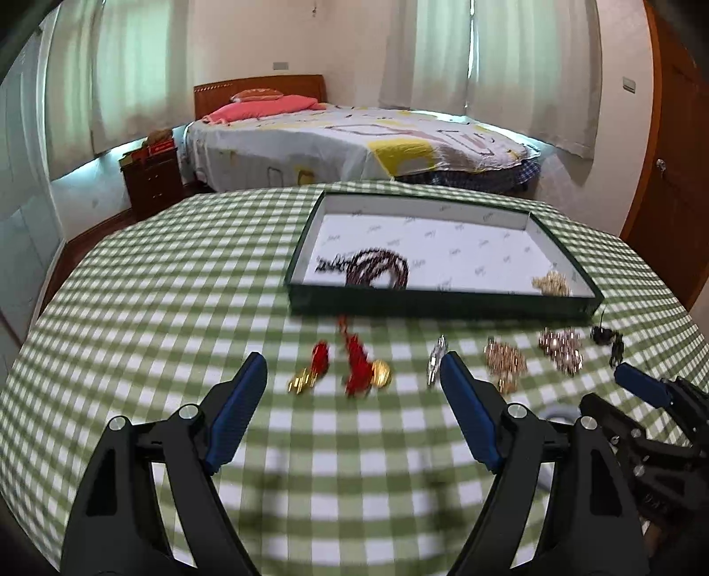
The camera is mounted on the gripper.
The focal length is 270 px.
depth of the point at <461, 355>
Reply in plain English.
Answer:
203 mm.
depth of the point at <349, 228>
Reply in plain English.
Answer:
356 mm.
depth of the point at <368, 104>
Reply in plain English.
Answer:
2112 mm.
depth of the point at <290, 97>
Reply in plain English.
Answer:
1821 mm.
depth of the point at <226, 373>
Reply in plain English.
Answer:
183 mm.
